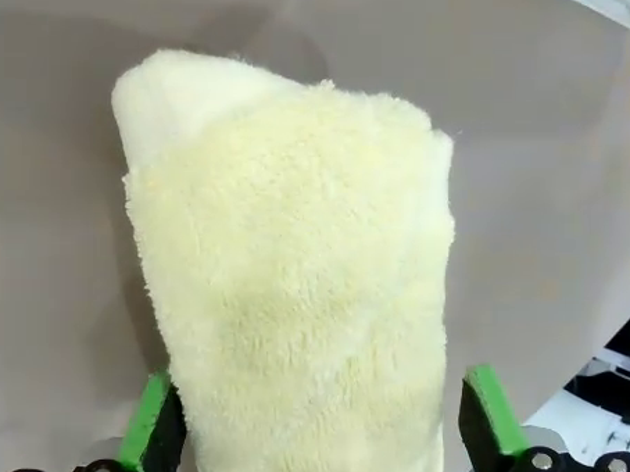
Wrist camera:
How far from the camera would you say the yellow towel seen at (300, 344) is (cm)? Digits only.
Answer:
10.3
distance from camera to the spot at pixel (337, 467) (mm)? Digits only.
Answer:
113
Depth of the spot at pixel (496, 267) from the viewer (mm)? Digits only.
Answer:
264
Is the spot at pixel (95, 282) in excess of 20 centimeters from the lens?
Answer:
No.
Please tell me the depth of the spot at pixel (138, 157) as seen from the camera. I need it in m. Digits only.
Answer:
0.099
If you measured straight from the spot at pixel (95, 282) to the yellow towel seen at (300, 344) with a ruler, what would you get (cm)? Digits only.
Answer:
6.6
